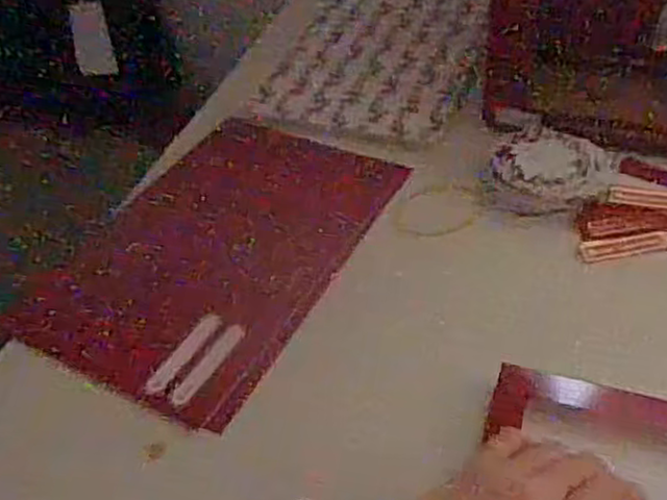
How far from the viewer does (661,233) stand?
1.629ft

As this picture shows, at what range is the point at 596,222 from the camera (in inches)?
20.09

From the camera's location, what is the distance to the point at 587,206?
521 mm

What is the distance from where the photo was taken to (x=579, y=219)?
51.4cm

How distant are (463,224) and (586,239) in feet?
0.281

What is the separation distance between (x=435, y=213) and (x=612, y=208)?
0.125m

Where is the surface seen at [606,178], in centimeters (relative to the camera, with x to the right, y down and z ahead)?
(19.6, -5.1, 53.0)

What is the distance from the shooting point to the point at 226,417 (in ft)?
1.443

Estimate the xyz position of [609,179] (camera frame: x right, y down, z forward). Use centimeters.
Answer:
(19.8, -5.1, 53.1)

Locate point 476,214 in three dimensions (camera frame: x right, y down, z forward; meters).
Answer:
(0.104, -0.026, 0.538)

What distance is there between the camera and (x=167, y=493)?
16.14 inches

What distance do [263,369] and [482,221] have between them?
7.51 inches

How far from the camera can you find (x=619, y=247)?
19.47 inches

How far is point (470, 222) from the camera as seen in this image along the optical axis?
535 mm

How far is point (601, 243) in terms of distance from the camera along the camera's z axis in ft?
1.628
